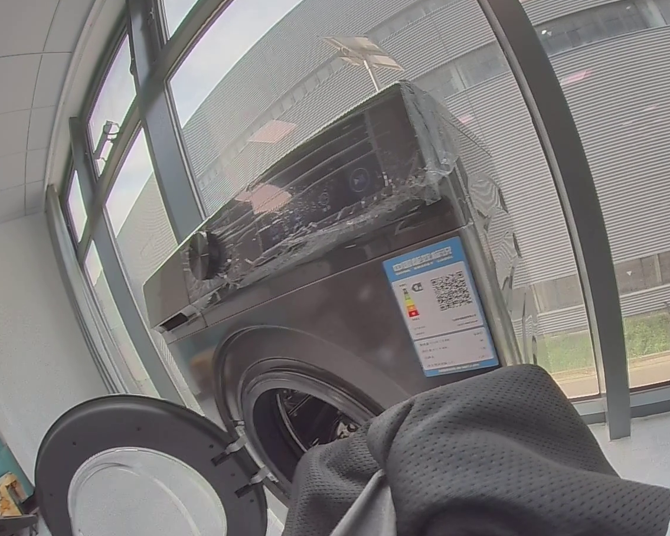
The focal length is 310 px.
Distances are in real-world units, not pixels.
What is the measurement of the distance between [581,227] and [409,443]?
696 millimetres

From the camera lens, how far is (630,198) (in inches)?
21.07

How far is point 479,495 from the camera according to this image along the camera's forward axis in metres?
0.051

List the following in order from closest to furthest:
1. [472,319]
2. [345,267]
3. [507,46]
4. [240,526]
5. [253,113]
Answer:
[472,319], [345,267], [240,526], [507,46], [253,113]

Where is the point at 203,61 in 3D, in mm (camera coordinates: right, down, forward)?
(-677, -999, 1363)

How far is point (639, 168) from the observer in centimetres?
50.7

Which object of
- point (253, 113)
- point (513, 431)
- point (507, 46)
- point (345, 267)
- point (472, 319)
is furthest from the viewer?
point (253, 113)

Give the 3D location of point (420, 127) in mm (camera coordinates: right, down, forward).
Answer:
(57, -103, 209)

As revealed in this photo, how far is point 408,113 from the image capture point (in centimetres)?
21.1

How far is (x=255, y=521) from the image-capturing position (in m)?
0.469

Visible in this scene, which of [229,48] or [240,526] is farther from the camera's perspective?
[229,48]

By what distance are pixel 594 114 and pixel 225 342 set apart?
922 millimetres

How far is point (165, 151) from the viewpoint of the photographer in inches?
58.54

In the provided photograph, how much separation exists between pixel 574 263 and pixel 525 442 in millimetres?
806

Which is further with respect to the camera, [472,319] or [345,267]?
[345,267]

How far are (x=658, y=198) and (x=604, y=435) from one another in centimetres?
69.1

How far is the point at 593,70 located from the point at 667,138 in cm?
25.2

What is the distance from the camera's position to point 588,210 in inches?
20.14

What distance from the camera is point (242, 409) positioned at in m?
0.477

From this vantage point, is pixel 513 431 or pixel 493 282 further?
pixel 493 282

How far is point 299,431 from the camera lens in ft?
1.877

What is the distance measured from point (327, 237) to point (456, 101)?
0.729 m

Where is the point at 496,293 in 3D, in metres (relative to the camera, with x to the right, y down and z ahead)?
(0.125, 0.018, 0.216)
